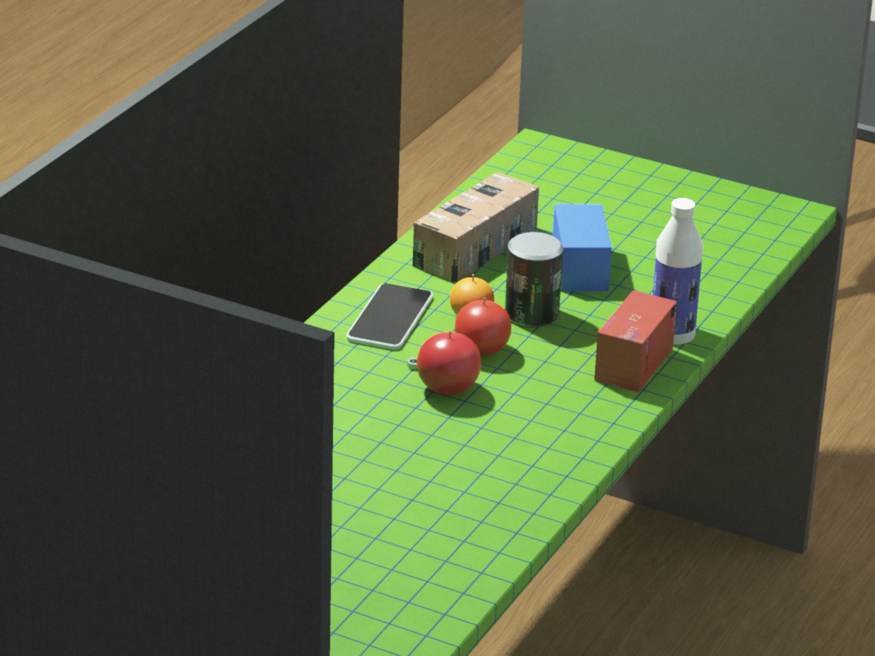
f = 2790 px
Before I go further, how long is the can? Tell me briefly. close to 0.4 feet
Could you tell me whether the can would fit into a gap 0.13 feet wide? No.
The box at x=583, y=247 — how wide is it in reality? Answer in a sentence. I'd say 0.2 feet.
